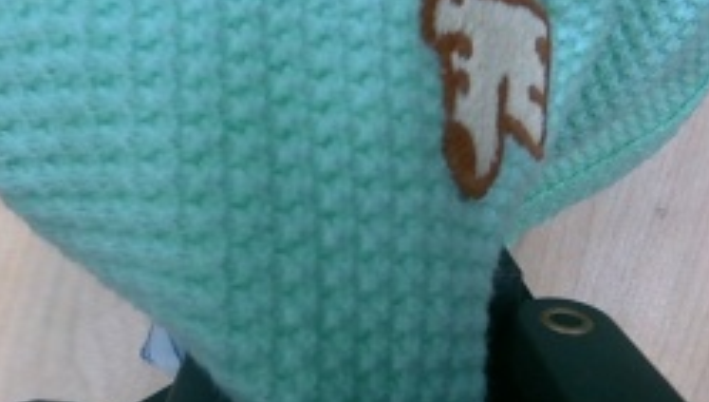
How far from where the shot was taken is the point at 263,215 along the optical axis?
6.1cm

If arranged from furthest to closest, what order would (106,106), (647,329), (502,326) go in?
(647,329), (502,326), (106,106)

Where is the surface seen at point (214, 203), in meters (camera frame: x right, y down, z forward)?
(-0.014, 0.000, 0.060)

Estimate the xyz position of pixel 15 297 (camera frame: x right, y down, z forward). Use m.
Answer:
(-0.089, 0.025, 0.155)

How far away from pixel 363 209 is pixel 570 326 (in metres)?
0.036

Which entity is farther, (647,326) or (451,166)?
(647,326)

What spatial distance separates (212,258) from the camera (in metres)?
0.060

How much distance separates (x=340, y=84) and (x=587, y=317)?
45 mm

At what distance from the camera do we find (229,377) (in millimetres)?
62

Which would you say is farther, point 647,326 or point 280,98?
point 647,326

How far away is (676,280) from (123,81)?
136 millimetres

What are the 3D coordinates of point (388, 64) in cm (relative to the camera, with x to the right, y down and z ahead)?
(0.3, -1.4, 6.3)

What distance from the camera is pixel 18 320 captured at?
15.4cm

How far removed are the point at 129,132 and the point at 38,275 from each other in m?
0.117

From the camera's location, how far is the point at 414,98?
0.212 feet

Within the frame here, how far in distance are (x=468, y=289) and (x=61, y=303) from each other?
0.405 feet

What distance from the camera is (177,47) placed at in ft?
0.195

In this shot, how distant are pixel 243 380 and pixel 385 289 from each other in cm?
1.7

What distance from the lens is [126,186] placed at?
60 mm

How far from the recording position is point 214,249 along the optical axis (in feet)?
0.197

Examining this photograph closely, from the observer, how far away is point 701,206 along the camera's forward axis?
0.500 ft

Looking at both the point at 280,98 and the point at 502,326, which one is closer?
the point at 280,98

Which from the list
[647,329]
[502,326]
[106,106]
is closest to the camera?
[106,106]
